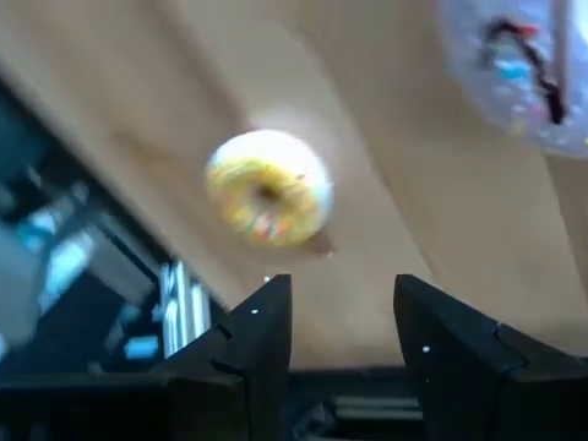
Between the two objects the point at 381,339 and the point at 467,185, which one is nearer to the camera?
the point at 467,185

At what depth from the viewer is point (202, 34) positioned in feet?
0.470

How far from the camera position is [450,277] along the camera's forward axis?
17.6cm

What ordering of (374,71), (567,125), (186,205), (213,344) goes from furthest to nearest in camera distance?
(186,205) → (374,71) → (567,125) → (213,344)

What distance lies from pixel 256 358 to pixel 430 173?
0.107 meters

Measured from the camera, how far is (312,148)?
0.158 meters

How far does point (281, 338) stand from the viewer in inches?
3.39

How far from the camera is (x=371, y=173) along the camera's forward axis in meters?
0.155

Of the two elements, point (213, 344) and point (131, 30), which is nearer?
point (213, 344)

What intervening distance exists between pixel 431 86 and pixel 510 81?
3.7cm

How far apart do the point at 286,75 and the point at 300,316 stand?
147 millimetres

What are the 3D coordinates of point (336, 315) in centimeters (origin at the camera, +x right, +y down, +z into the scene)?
(2.4, 5.4, 22.6)

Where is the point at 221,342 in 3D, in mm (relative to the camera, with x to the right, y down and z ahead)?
(-12, 21, 68)

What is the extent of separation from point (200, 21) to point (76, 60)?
0.068 meters

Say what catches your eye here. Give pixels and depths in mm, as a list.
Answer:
- small yellow donut (270, 188): 167 mm
- pink sprinkled donut (581, 74): 83 mm

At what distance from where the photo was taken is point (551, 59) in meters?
0.084

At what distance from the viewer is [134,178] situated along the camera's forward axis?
21.1cm

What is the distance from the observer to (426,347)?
0.270ft
